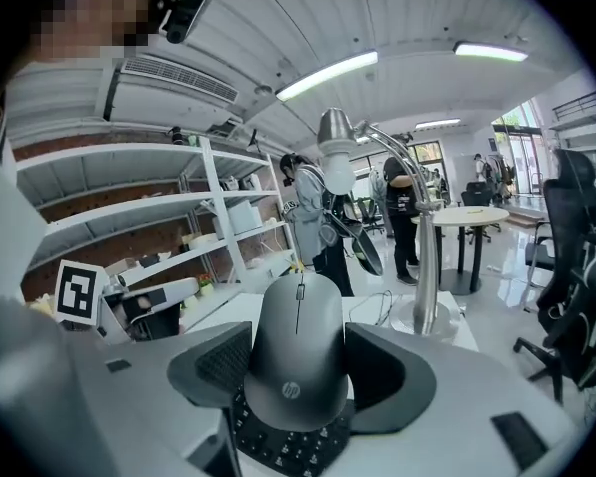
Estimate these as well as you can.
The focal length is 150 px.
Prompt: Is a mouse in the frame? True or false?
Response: True.

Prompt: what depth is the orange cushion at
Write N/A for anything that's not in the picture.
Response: N/A

